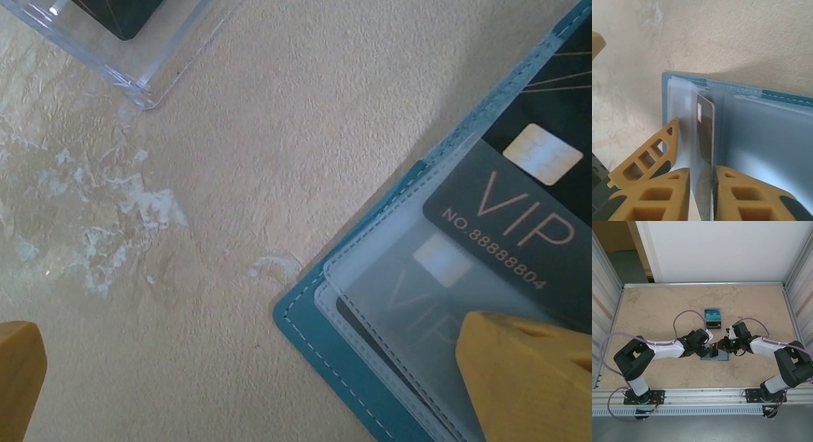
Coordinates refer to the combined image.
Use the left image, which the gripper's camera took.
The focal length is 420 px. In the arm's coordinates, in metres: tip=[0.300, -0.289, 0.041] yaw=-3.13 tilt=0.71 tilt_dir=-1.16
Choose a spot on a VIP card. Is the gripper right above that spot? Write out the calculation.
VIP card: pixel (516, 217)
Spot straight below the gripper: (273, 321)
Error right in the picture ≈ 0.060 m
Error up in the picture ≈ 0.026 m
Picture right, in the arm's axes = (cos(yaw), sin(yaw)) = (cos(-3.13), sin(-3.13)) = (-1.000, -0.012)
Picture up, in the arm's axes = (-sin(yaw), cos(yaw)) = (0.012, -1.000)
Move = error right × picture right + error up × picture up = 0.060 × (-1.000, -0.012) + 0.026 × (0.012, -1.000) = (-0.060, -0.027) m
Goal = tip + move = (0.300, -0.289) + (-0.060, -0.027) = (0.240, -0.316) m
Length of the move = √((-0.060)² + (-0.027)²) = 0.066 m
Lined up (within 0.02 m)? 0.066 ≥ 0.02, so no
